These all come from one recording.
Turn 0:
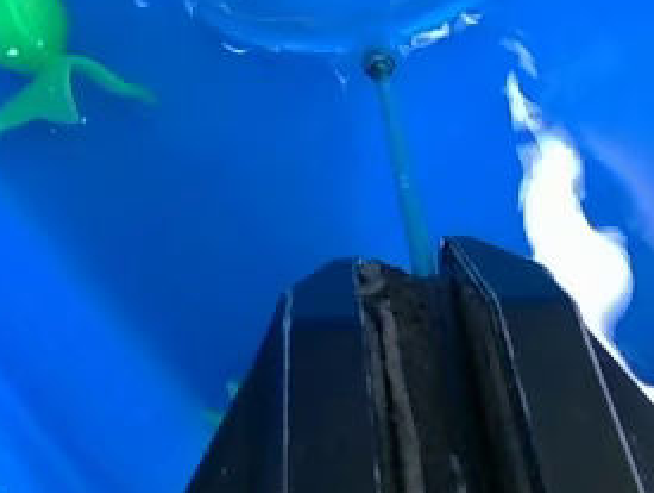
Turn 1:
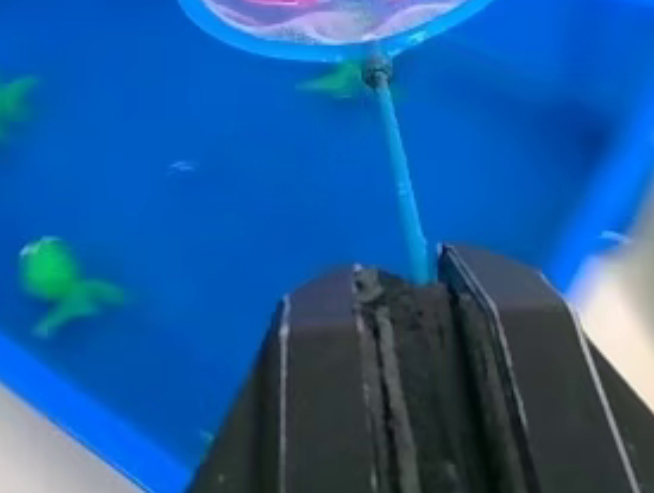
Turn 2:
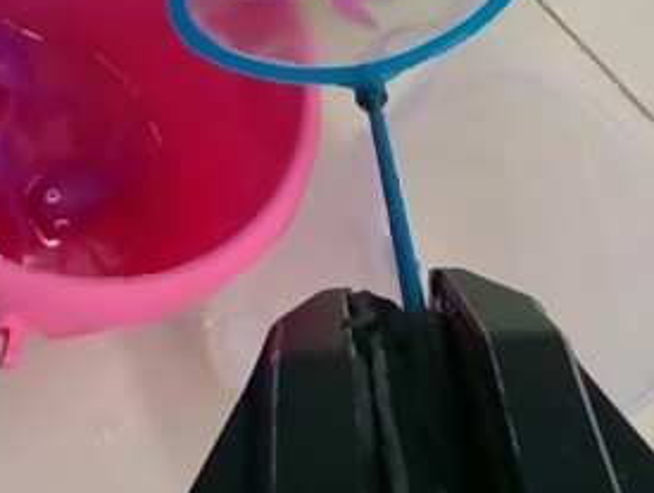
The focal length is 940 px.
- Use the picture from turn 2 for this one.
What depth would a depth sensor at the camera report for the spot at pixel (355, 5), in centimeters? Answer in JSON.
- {"result_cm": 18.8}
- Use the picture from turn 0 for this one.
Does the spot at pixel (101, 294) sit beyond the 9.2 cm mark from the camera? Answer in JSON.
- {"result": true}
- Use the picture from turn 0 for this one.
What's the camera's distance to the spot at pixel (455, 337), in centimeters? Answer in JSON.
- {"result_cm": 7.6}
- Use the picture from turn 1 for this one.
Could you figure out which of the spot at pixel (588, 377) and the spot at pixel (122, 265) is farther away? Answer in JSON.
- {"result": "spot at pixel (122, 265)"}
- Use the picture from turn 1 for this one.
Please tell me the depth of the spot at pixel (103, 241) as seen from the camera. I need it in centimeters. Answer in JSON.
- {"result_cm": 31.9}
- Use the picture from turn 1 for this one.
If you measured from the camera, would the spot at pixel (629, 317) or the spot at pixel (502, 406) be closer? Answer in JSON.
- {"result": "spot at pixel (502, 406)"}
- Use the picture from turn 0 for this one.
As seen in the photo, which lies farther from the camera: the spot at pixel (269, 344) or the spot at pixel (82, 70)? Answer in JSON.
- {"result": "spot at pixel (82, 70)"}
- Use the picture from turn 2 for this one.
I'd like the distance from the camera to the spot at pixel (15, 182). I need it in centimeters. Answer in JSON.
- {"result_cm": 24.2}
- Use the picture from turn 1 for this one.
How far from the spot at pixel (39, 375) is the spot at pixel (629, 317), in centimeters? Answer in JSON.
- {"result_cm": 17.3}
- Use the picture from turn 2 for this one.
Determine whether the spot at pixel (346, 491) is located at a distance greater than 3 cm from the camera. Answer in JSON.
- {"result": true}
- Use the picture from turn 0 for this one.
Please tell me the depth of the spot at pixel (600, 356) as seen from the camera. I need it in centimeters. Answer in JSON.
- {"result_cm": 6.9}
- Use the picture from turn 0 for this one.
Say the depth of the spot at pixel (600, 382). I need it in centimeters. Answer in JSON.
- {"result_cm": 6.7}
